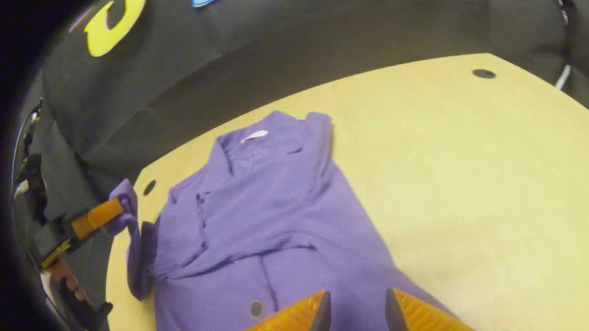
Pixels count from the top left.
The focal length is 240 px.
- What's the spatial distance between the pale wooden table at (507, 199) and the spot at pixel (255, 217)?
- Roughly 28.9 cm.
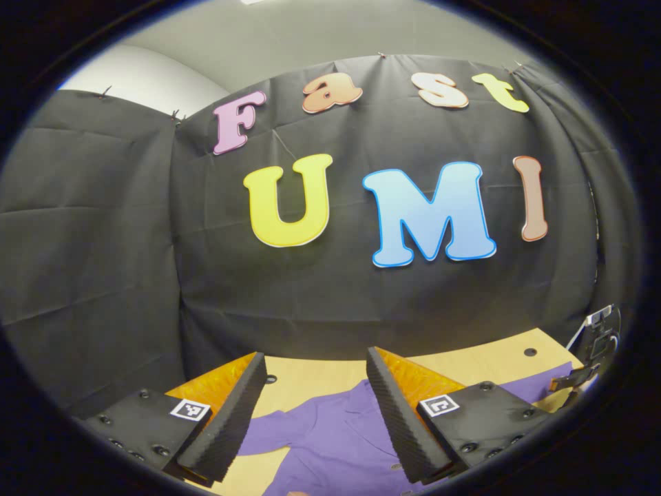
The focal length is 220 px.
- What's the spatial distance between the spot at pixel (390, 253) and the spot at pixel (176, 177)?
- Roughly 109.1 cm.
